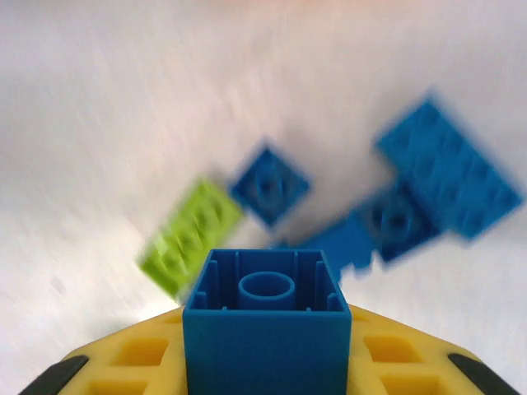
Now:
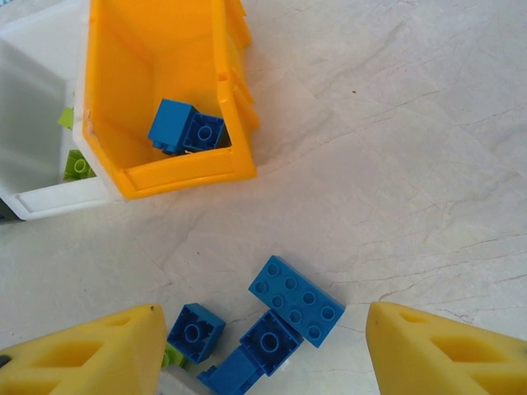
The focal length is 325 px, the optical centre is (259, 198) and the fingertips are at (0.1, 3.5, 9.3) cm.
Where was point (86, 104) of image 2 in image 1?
out of view
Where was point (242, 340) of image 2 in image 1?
[354, 213]
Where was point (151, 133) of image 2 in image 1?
out of view
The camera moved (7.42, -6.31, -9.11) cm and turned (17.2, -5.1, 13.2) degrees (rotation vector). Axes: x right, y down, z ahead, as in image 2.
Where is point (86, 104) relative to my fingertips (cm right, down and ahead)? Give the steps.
Match in image 1: out of view, so can't triangulate
Estimated depth ≈ 24.9 cm
Right of the camera ≈ -13.5 cm
Down from the camera ≈ -7.3 cm
From the fingertips = (right, down, depth) − fingertips = (-13.5, -7.3, 24.9) − (0.1, 3.5, 9.3) = (-13.6, -10.8, 15.6) cm
Between the fingers? no
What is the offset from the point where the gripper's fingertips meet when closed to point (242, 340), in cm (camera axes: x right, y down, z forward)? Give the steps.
Match in image 1: (354, 213)
Lens distortion: small
With the camera's turn undone = (354, 213) rotated by (-17.2, 5.1, -13.2) degrees = (405, 288)
Disparity in x = 405 − 242 = 163 px
Pixels from centre = 405 − 259 = 146 px
Depth = (focal length × move right − pixels from centre × move ahead) / disparity = (325 × 7.42 − 146 × (-9.11)) / 163 = (2411.5 − (-1330.06)) / 163 = 3741.56 / 163 = 23.0 cm
Right of the camera = (x − centre x) × depth / focal length = (242 − 259) × 23.0 / 325 = -1.2 cm
Down from the camera = (y − centre y) × depth / focal length = (340 − 198) × 23.0 / 325 = 10.0 cm
From the fingertips = (right, down, depth) − fingertips = (-1.2, 10.0, 23.0) − (0.1, 3.5, 9.3) = (-1.3, 6.5, 13.7) cm
Between the fingers? no
